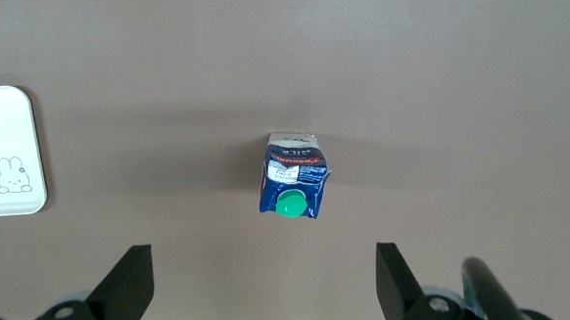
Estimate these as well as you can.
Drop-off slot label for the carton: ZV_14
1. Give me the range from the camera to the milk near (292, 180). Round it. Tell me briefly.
The estimated depth of the milk near (292, 180) from the camera is 17 inches.
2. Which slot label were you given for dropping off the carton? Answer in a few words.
ZV_14
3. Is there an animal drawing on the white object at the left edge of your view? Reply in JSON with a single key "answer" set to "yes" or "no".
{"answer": "yes"}
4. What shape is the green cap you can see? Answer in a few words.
Round
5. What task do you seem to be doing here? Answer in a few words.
Reaching to pick up a carton
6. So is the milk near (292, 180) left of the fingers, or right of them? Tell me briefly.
With the gripper as reference, the milk near (292, 180) sits to the right.
